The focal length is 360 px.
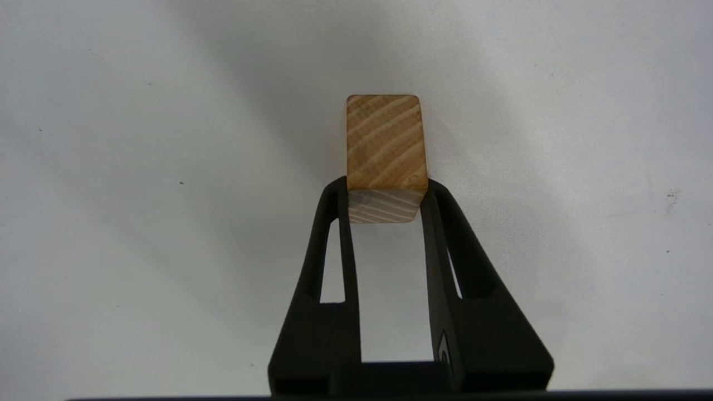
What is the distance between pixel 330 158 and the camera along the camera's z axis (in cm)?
13.1

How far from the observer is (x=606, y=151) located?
0.14m

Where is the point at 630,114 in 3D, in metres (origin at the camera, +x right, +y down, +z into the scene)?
(0.098, -0.033, 0.130)

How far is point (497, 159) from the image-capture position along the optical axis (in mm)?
134

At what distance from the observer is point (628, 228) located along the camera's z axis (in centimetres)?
15.0

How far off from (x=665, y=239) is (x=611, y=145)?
0.06 metres

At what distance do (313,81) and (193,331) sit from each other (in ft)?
0.40

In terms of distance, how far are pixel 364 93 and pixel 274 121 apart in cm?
3.2

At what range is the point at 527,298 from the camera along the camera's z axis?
163mm

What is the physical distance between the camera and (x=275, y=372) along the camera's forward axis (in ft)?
0.21

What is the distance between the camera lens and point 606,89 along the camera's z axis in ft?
0.41

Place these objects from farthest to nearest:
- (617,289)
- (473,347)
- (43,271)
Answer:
(617,289), (43,271), (473,347)

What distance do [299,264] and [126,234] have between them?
68mm

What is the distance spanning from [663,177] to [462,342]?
0.13 metres

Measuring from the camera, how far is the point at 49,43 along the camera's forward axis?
0.11 metres

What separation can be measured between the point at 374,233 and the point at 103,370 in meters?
0.14

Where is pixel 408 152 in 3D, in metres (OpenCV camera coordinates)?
(0.014, -0.015, 0.106)

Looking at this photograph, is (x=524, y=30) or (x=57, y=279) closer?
(x=524, y=30)

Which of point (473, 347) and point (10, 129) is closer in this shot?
point (473, 347)

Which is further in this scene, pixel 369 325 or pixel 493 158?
pixel 369 325

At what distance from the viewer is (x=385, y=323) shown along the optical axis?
16.3cm

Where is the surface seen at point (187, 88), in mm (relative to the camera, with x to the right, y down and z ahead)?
(-57, -39, 118)

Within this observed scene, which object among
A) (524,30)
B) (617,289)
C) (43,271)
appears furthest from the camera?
(617,289)
